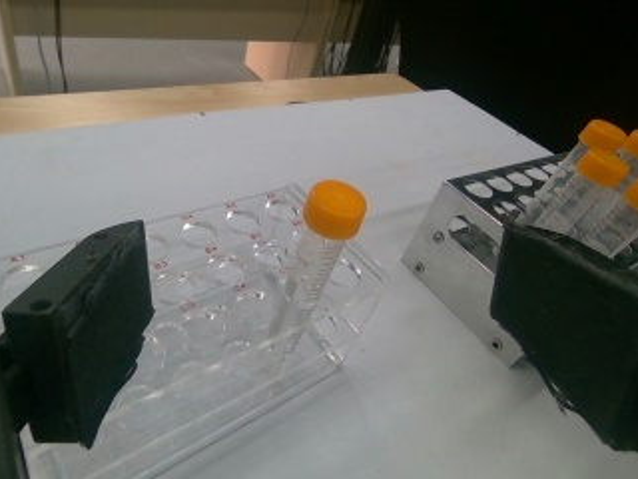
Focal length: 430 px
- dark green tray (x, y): dark green tray not visible
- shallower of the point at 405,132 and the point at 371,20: the point at 405,132
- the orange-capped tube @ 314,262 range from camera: 16.3 cm
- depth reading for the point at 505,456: 23.6 cm
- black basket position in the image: not in this picture
